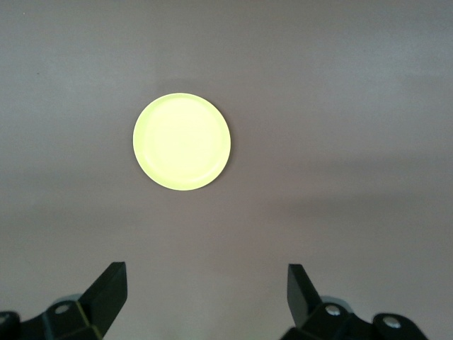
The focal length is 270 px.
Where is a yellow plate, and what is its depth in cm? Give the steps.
Location: (181, 132)
Endpoints: (133, 141), (230, 141)
Apparent size = 230 - 133 = 97 px
True size ≈ 18.4 cm
Distance = focal length × true size / apparent size = 270 × 18.4 / 97 = 51.2 cm
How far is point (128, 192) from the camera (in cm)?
55.5
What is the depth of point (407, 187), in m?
0.550
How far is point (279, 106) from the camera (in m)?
0.518
